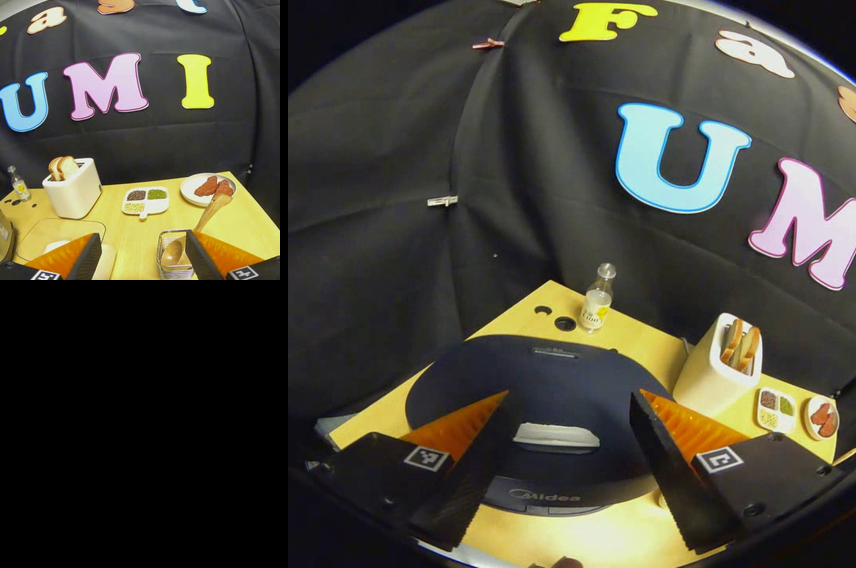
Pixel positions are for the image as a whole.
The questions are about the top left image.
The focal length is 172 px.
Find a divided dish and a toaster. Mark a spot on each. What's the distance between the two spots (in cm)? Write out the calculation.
Divided dish: pixel (145, 201), depth ≈ 55.6 cm
Toaster: pixel (73, 190), depth ≈ 47.7 cm
Gap across the image ≈ 22.4 cm
Depth gap = 55.6 − 47.7 = 7.9 cm
Straight-line distance = √(gap across the image² + depth gap²) = √(22.4² + 7.9²) = 23.8 cm
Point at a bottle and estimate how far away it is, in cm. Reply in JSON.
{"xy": [17, 182], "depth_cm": 60.1}
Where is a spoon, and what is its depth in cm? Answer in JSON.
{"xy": [172, 253], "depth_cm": 28.4}
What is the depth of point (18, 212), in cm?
55.5
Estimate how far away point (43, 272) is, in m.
0.062
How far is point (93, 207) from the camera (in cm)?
57.4
